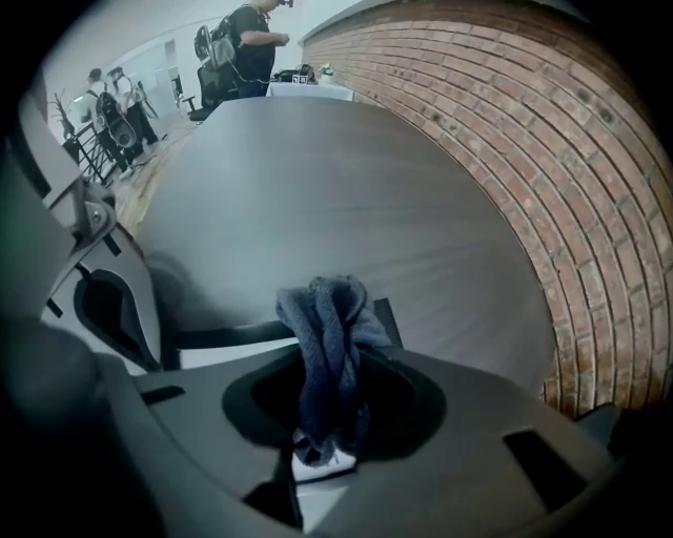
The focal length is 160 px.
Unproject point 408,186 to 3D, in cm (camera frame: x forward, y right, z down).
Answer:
(25.5, 13.2, -14.2)

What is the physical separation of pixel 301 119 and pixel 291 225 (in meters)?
0.382

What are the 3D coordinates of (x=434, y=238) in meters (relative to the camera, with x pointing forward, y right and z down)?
(0.209, 0.145, -0.039)

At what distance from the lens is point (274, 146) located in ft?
0.796

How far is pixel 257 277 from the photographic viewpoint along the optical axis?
0.139 metres

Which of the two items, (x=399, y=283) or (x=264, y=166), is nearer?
(x=399, y=283)

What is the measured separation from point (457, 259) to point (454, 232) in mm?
54

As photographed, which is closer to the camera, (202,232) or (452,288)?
(202,232)

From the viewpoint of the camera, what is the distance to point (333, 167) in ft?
0.775

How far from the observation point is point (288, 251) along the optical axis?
0.157 metres

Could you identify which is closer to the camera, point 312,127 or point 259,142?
point 259,142

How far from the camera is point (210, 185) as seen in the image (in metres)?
0.179

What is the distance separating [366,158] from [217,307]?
0.333 m

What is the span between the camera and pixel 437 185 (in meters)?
0.288

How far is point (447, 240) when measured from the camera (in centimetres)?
21.4

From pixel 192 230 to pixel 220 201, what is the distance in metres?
0.051

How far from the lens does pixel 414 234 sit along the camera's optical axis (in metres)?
0.202

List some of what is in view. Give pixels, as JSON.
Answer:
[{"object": "dark blue-grey cloth", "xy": [328, 319]}, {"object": "brick wall", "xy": [526, 158]}]
